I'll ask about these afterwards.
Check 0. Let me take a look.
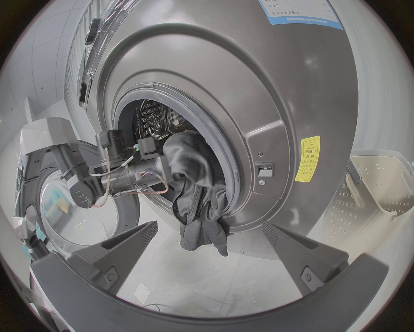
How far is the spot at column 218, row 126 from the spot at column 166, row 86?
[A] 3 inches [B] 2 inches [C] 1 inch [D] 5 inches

A

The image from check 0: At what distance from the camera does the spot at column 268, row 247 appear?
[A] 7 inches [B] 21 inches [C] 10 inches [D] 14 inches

C

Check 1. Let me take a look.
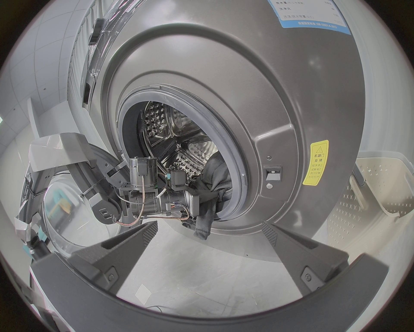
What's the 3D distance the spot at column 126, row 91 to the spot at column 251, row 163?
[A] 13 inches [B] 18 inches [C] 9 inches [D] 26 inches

C

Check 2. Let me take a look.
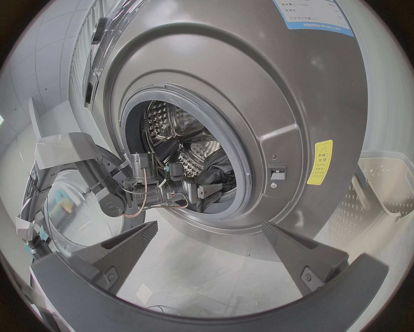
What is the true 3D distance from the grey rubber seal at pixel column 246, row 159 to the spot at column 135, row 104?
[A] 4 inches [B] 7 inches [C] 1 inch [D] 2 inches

B

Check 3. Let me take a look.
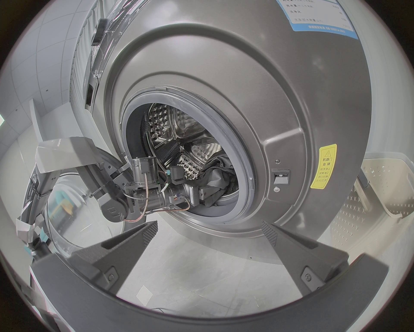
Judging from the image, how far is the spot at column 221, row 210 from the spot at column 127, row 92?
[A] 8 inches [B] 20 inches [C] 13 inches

C

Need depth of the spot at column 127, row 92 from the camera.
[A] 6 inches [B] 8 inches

A

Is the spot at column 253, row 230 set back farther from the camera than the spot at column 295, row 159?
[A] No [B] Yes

B

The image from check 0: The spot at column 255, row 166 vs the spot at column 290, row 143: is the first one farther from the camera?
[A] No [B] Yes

B

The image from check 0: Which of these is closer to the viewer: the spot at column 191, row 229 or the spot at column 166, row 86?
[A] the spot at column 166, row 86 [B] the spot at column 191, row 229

A

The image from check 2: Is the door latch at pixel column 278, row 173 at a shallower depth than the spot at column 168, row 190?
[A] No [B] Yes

B

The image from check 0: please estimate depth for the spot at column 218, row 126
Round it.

5 inches

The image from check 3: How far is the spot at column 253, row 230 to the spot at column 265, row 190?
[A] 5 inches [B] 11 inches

A

